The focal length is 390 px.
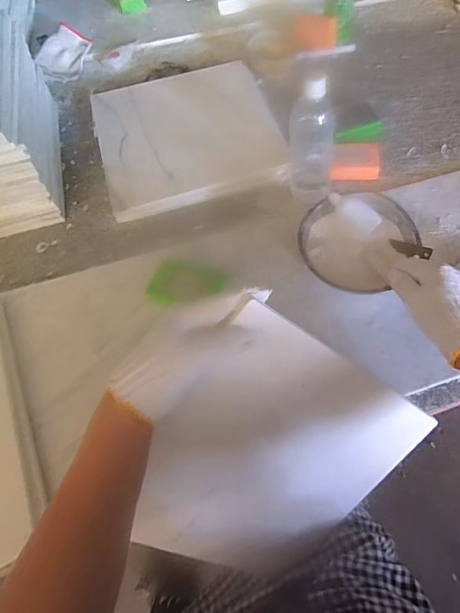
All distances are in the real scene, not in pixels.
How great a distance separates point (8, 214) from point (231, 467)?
497 mm

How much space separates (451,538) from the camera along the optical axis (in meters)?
1.10

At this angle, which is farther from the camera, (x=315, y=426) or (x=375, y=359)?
(x=375, y=359)

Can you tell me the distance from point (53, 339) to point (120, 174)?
0.28 meters

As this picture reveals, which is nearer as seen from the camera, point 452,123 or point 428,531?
point 452,123

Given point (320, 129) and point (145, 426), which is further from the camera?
point (320, 129)

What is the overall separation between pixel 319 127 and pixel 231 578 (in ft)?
2.12

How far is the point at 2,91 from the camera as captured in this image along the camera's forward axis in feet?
1.81

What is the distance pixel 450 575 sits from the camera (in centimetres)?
106.8

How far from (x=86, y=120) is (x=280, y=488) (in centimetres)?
70.0

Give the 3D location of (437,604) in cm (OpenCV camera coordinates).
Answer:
(54.3, 76.6, 105.5)

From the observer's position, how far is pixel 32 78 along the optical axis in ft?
2.22

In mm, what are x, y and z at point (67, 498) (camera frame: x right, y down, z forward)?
(-118, 140, 328)

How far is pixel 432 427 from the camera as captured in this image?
475 millimetres

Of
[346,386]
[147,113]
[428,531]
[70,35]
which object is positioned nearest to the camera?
[346,386]

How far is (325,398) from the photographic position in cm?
43.7

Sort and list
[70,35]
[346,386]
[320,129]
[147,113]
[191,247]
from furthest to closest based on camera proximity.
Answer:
[70,35] → [147,113] → [191,247] → [320,129] → [346,386]

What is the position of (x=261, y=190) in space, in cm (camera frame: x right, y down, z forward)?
(5.4, -19.5, 63.7)

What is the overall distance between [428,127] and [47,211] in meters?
0.67

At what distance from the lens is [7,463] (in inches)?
22.26

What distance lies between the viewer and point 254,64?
0.73m

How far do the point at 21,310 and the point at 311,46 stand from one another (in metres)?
0.71

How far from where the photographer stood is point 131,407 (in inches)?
13.51
